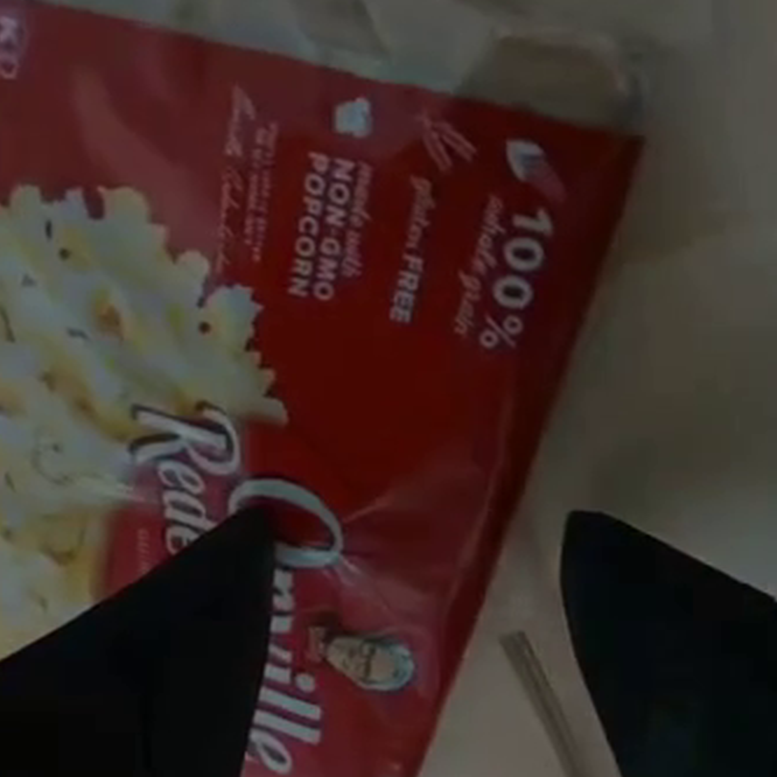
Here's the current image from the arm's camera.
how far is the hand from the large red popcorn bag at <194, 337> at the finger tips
4.5 centimeters

